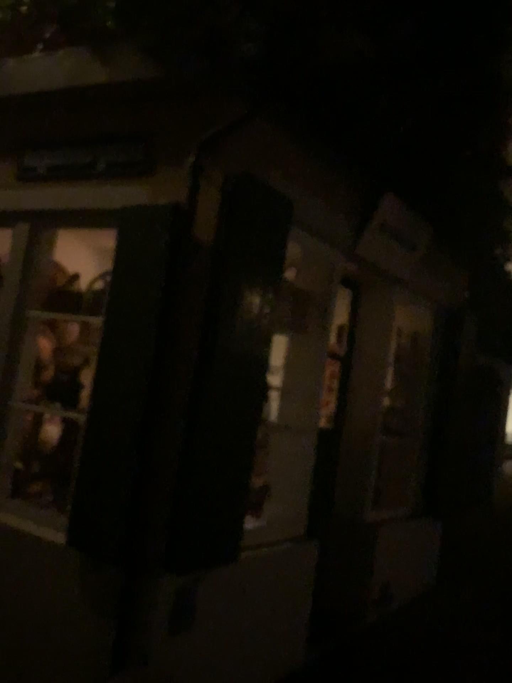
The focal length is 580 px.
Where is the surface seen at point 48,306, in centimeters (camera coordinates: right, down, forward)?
(-108, -14, 302)

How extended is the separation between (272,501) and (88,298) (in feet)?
5.19

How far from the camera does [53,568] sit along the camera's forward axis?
261cm

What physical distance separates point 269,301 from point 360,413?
1720mm

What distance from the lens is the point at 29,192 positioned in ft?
10.1

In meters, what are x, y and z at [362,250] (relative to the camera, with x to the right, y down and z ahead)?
(0.67, -0.52, 3.61)

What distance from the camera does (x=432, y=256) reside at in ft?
14.1

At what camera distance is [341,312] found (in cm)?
387

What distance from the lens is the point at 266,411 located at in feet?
11.3

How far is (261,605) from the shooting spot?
2.91 metres

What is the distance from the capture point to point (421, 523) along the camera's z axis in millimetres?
4453

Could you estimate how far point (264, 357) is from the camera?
8.78 ft

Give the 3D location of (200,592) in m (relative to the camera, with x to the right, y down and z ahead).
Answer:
(-0.24, 1.13, 2.54)

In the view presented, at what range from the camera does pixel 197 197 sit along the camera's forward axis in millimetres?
2502
